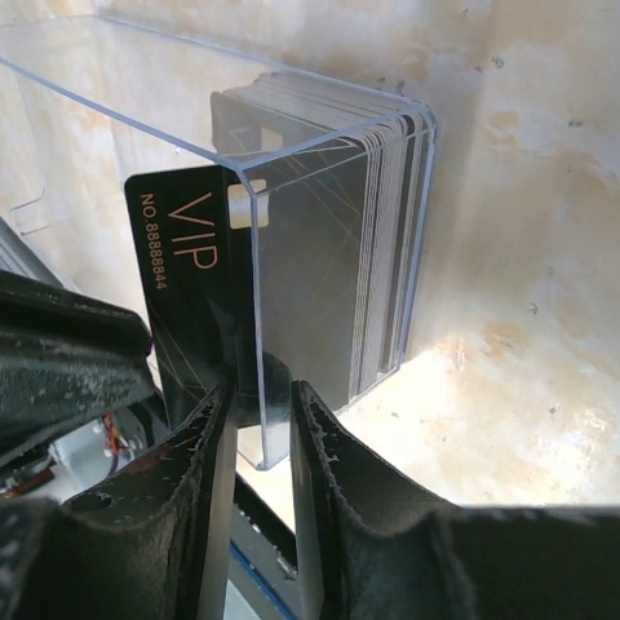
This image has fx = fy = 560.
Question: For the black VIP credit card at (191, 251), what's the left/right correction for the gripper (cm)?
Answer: 1.7 cm left.

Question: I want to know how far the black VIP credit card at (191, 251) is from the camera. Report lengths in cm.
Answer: 13.3 cm.

